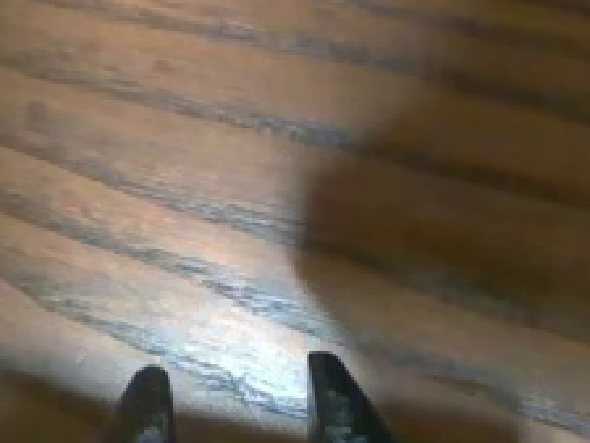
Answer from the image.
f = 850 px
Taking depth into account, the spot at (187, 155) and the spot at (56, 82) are 2.5 cm apart.
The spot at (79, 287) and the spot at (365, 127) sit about 5.2 cm from each other.
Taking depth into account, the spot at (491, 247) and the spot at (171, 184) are 4.7 cm apart.
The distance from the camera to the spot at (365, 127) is 12.3 cm.
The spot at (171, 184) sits 13.0 cm from the camera.
